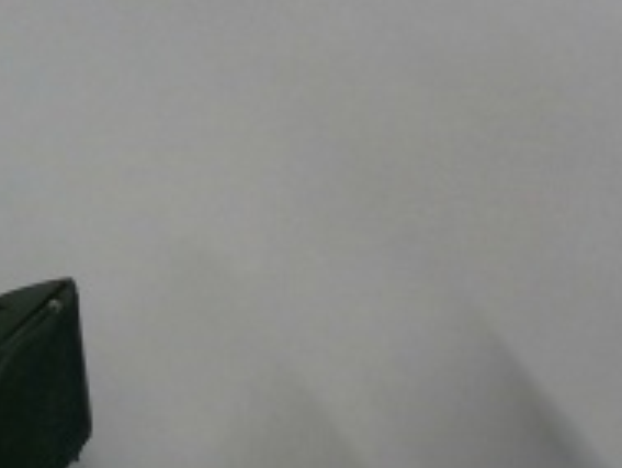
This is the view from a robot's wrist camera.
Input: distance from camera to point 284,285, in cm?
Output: 14.0
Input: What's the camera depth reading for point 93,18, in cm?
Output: 17.5
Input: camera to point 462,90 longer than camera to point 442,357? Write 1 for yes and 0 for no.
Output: 1
